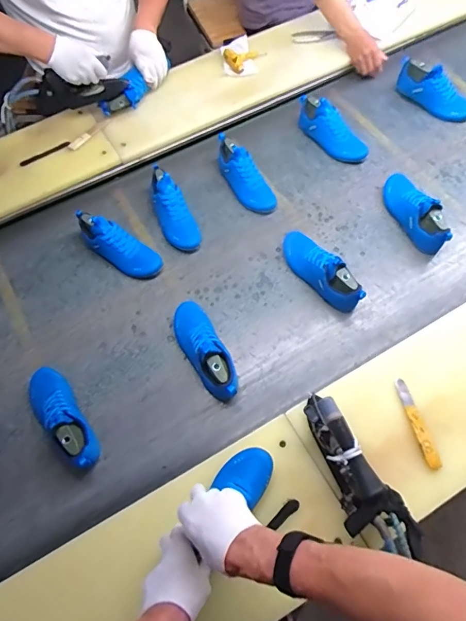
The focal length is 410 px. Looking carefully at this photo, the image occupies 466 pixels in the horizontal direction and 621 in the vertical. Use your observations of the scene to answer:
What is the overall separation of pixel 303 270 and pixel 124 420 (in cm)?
50.2

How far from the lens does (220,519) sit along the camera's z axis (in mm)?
539

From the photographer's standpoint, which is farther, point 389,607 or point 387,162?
point 387,162

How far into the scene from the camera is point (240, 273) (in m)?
0.98

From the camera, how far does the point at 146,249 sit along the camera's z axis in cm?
96.9

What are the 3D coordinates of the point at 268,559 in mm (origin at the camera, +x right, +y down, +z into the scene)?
(41, 284, 469)

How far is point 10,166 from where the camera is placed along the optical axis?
1097 mm

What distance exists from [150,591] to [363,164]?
3.437ft

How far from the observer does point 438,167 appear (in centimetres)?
109.6

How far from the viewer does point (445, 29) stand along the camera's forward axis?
136.1cm

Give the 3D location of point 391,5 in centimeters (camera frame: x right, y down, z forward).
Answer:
(52.1, -100.3, 135.1)

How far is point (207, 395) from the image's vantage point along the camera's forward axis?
2.795 feet

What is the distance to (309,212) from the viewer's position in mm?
1037

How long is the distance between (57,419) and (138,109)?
859mm

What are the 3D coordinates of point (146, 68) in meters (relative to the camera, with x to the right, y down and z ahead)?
(-0.236, -0.662, 1.121)

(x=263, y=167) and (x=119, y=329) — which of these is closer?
(x=119, y=329)

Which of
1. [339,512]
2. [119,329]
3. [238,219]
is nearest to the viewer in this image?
[339,512]

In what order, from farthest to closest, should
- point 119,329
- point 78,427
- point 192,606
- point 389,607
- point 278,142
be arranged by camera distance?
1. point 278,142
2. point 119,329
3. point 78,427
4. point 192,606
5. point 389,607

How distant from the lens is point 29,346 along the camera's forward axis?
92.1cm

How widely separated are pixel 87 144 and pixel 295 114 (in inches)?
23.22

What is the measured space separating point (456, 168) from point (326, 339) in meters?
0.62

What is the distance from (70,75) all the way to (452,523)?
174.6 cm
